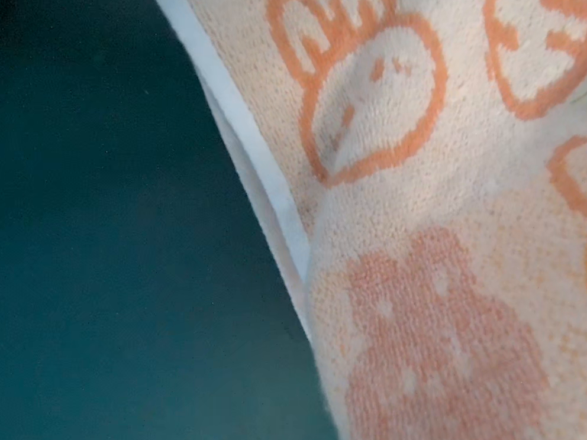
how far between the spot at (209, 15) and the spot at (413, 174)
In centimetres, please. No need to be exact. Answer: 7 centimetres
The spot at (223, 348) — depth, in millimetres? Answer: 162 millimetres
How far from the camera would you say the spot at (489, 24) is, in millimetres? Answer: 101 millimetres
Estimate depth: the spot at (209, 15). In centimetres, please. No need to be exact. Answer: 13 centimetres
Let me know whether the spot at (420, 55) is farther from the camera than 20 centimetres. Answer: no
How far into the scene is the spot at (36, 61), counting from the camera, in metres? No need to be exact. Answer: 0.17 metres
